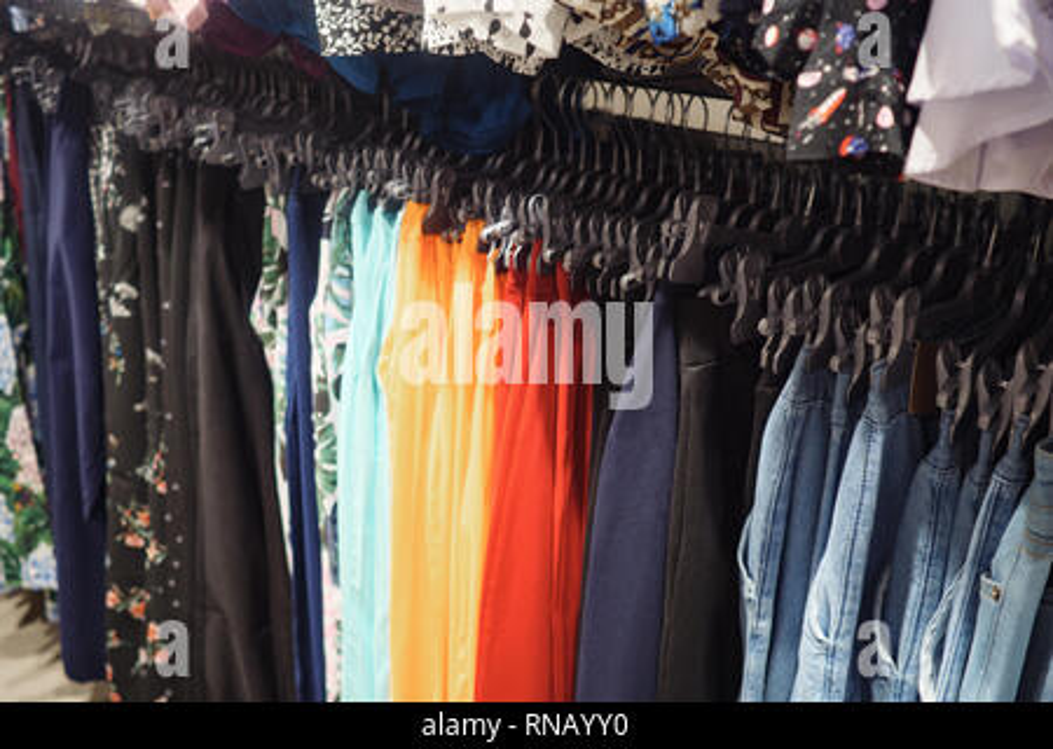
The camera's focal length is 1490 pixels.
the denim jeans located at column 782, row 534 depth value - 1.54 m
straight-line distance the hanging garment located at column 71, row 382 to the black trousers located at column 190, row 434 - 0.35 m
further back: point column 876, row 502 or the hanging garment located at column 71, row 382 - the hanging garment located at column 71, row 382
